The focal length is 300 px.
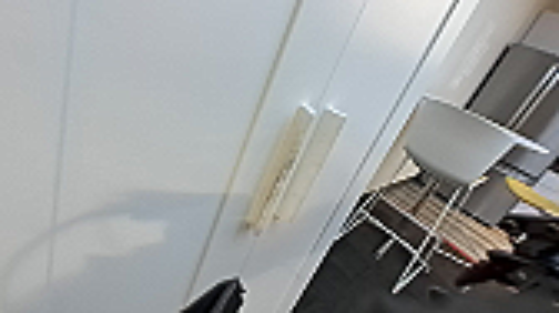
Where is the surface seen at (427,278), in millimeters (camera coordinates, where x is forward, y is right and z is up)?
(2112, 1084, -806)

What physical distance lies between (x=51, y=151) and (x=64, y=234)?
91mm

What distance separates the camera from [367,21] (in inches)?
15.29

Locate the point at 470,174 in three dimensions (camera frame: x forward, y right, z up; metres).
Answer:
(1.486, 0.980, -0.050)

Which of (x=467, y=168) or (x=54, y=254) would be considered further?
(x=467, y=168)

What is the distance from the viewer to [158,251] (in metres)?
0.377

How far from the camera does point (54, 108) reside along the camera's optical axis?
0.704 ft

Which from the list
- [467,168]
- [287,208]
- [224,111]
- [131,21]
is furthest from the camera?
[467,168]

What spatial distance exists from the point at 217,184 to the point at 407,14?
37.6 centimetres

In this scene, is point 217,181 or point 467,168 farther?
point 467,168

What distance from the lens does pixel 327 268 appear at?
183.5cm

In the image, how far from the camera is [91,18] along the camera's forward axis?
20.1 cm

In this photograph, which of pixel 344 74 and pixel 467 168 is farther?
pixel 467 168

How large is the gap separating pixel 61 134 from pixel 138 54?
8.5 centimetres

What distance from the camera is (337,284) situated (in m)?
1.742

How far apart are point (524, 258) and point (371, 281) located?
5.197 feet

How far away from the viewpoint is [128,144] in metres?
0.268

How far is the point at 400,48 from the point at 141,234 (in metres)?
0.476

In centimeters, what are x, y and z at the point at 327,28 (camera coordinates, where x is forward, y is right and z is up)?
(34.4, 6.1, 15.8)

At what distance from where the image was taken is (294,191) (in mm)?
484

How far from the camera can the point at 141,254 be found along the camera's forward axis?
359 mm

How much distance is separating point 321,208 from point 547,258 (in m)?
0.380

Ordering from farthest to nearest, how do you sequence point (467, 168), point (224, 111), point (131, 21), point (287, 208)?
point (467, 168) > point (287, 208) > point (224, 111) > point (131, 21)
